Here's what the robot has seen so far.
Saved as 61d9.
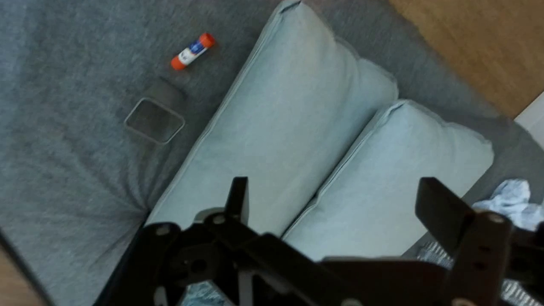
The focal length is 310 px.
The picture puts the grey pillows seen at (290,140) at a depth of 0.626 meters.
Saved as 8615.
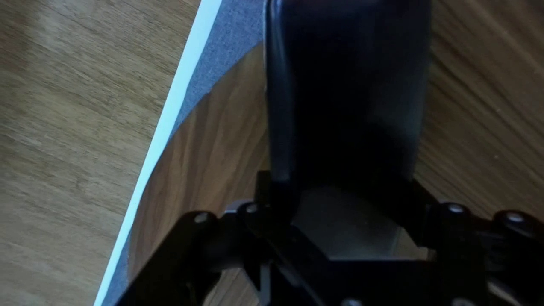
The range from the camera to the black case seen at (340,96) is 0.119 meters.
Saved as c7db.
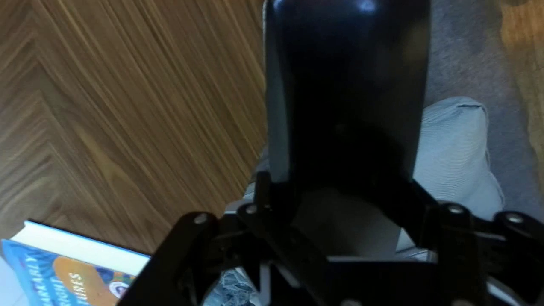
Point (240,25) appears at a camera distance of 0.233 meters.
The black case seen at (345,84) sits 0.117 meters from the camera.
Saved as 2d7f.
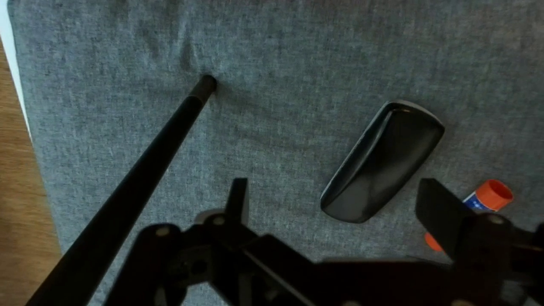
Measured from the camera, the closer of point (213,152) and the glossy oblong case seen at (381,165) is the glossy oblong case seen at (381,165).
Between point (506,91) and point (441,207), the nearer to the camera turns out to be point (441,207).
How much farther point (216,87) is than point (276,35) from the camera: 0.052 meters.
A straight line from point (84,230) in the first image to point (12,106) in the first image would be 0.361 meters long.
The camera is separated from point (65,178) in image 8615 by 1.274 meters.
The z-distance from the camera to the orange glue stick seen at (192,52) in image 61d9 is 0.634 meters.
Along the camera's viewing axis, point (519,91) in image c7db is 0.769 meters out.
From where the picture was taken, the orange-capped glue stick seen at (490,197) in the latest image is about 0.301 meters away.
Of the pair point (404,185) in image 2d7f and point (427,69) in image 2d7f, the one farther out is point (404,185) in image 2d7f.
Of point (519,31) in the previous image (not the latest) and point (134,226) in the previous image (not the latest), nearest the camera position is point (134,226) in the previous image (not the latest).
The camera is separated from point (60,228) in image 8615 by 1.393 meters.
